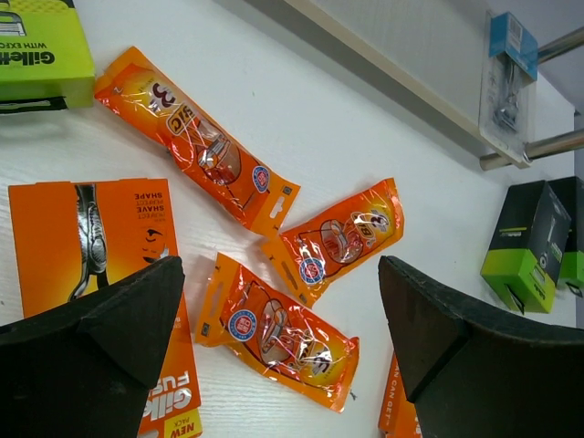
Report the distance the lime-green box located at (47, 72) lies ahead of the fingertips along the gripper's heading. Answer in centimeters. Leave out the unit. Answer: 12.6
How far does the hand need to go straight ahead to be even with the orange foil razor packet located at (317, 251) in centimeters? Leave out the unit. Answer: 11.7
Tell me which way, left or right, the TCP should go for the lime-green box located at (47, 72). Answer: left
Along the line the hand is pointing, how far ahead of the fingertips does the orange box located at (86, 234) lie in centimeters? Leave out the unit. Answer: 6.4
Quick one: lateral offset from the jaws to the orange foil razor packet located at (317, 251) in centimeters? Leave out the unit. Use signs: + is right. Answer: 2.8
